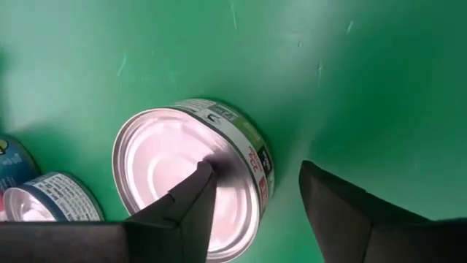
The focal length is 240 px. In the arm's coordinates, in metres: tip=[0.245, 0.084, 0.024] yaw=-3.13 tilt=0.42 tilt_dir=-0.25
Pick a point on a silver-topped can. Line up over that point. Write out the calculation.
Silver-topped can: at (162, 157)
Where the gripper would land: (257, 175)
Gap right in the image ~ -0.048 m
Gap up in the image ~ 0.006 m
Image right, in the arm's axes = (cos(yaw), sin(yaw)) = (cos(-3.13), sin(-3.13)) = (-1.000, -0.012)
Image up, in the arm's axes = (-sin(yaw), cos(yaw)) = (0.012, -1.000)
Move = gap right * image right + gap up * image up = -0.048 * (-1.000, -0.012) + 0.006 * (0.012, -1.000) = (0.048, -0.005) m
New position = tip + move = (0.245, 0.084) + (0.048, -0.005) = (0.293, 0.079) m
Length of the move = sqrt(0.048**2 + (-0.005)**2) = 0.048 m
Lined up before the move (within 0.02 m)? 0.048 >= 0.02, so no
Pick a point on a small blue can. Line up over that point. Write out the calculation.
Small blue can: at (47, 208)
Where the gripper would land: (257, 175)
Gap right in the image ~ -0.170 m
Gap up in the image ~ -0.054 m
Image right, in the arm's axes = (cos(yaw), sin(yaw)) = (cos(-3.13), sin(-3.13)) = (-1.000, -0.012)
Image up, in the arm's axes = (-sin(yaw), cos(yaw)) = (0.012, -1.000)
Move = gap right * image right + gap up * image up = -0.170 * (-1.000, -0.012) + (-0.054) * (0.012, -1.000) = (0.169, 0.056) m
New position = tip + move = (0.245, 0.084) + (0.169, 0.056) = (0.414, 0.140) m
Length of the move = sqrt(0.169**2 + 0.056**2) = 0.178 m
Lined up before the move (within 0.02 m)? 0.178 >= 0.02, so no
